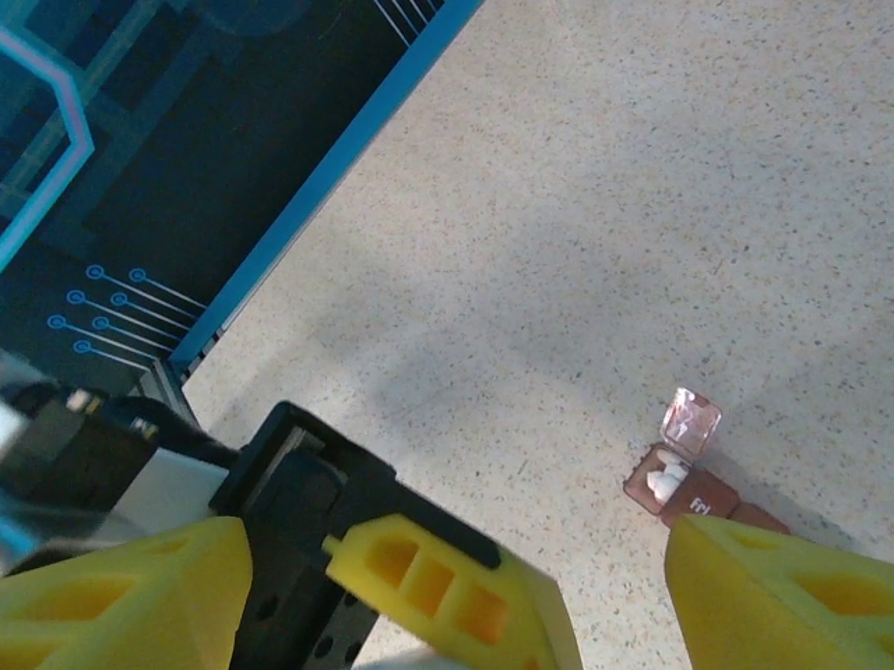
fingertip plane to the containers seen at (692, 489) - 0.17 m
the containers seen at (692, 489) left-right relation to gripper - Right
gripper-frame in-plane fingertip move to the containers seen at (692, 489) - 0.14 m right, 0.14 m down
